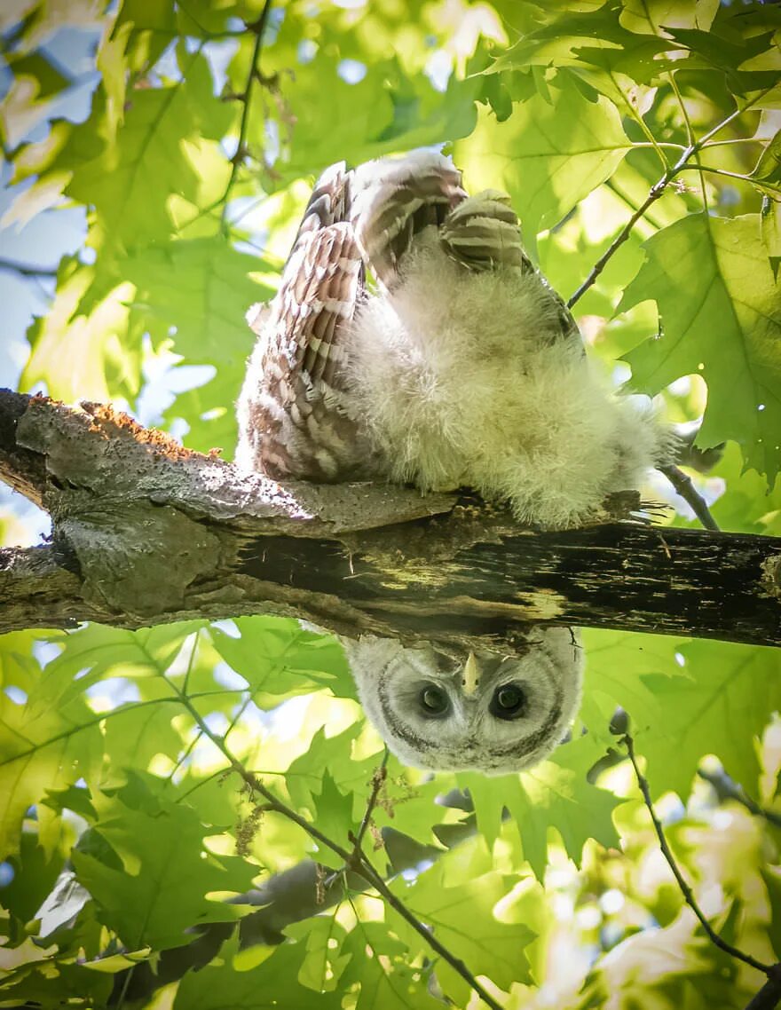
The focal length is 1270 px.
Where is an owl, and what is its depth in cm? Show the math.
Pixel: (437, 414)
Edges: (382, 161), (518, 767)
Size in pixels = √((518 − 382)² + (767 − 161)²) = 621 px
True size ≈ 27.0 cm
Distance from the camera = focal length × true size / size in pixels = 1270 × 27.0 / 621 = 55.2 cm
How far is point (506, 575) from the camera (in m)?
0.516
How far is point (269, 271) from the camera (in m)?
0.656
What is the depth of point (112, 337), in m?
0.657
